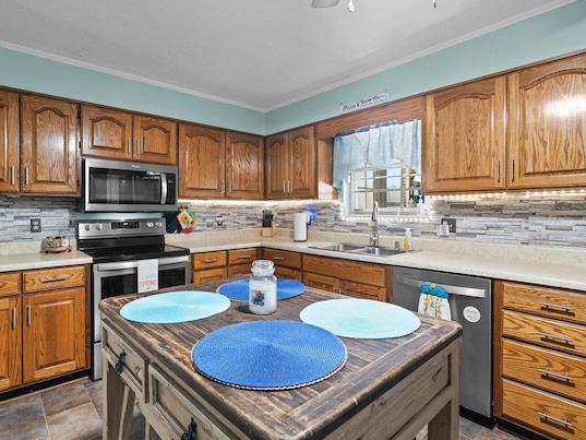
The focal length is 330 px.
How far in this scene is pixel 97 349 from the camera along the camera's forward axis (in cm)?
248

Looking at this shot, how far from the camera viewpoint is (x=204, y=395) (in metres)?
0.71

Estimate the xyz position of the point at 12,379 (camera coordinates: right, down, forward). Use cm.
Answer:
(-188, 107, 217)

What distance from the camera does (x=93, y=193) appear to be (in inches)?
109

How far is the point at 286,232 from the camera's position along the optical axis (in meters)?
4.25

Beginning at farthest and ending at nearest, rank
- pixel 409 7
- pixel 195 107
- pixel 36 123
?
pixel 195 107
pixel 36 123
pixel 409 7

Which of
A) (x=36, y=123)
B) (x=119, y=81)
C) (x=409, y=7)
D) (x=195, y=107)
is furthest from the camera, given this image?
(x=195, y=107)

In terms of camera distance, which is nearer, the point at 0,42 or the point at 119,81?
the point at 0,42

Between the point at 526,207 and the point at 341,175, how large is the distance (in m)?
1.68

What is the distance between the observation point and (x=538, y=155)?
7.06 feet

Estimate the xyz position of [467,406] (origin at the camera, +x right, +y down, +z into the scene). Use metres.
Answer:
(1.07, 1.15, 2.10)

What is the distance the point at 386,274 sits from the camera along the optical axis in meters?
2.50

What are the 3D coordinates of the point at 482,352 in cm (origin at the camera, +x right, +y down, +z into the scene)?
(113, 79, 204)

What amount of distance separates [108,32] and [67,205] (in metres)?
1.50

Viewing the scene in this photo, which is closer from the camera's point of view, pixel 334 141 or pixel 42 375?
pixel 42 375

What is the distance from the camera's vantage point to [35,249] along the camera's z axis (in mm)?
2694

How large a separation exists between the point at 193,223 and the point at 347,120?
1.99 metres

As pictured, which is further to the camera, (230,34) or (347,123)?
(347,123)

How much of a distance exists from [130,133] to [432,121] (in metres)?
2.63

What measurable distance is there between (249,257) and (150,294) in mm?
2079

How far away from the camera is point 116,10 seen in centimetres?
212

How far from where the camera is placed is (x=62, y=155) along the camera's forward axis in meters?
2.66

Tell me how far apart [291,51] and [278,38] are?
240 millimetres
